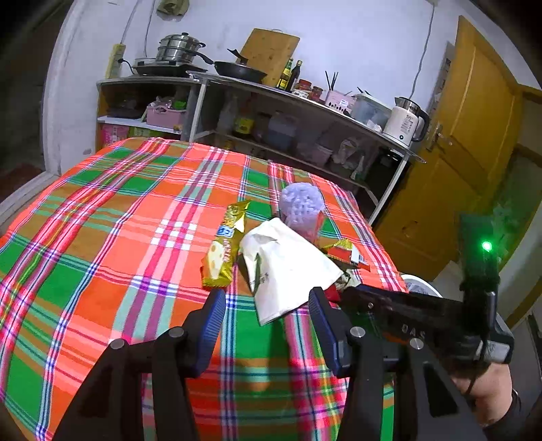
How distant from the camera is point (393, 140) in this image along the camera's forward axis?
746 mm

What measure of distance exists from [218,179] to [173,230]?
0.519ft

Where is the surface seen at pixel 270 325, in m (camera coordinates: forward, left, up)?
(0.168, -0.002, -0.076)

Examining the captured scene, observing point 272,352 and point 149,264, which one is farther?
point 149,264

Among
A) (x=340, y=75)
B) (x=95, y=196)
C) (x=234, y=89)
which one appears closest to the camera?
(x=95, y=196)

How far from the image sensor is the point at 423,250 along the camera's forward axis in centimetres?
116.0

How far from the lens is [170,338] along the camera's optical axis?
70 mm

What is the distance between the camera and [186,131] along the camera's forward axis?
858 millimetres

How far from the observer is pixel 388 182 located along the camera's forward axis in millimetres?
1094

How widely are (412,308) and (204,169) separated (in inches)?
14.53

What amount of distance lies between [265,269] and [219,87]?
3.865ft

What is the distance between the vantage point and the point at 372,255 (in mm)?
307

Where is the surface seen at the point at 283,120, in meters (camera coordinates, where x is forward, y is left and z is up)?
(1.052, -0.082, 0.659)

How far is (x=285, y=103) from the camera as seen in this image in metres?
1.045

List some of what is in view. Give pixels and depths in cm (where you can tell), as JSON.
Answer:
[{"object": "metal shelf", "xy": [305, 102], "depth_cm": 73.3}, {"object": "kettle", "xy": [405, 122], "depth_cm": 68.1}, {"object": "plaid tablecloth", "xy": [136, 210], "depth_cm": 21.6}, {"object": "yellow door", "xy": [467, 153]}, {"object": "white paper bag", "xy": [288, 268], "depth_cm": 17.2}, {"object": "gold snack wrapper", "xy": [220, 251], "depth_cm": 18.2}]

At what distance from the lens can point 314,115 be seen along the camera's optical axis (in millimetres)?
1129

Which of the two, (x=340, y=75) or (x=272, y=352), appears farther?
(x=340, y=75)

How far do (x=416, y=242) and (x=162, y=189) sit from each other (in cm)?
143.8
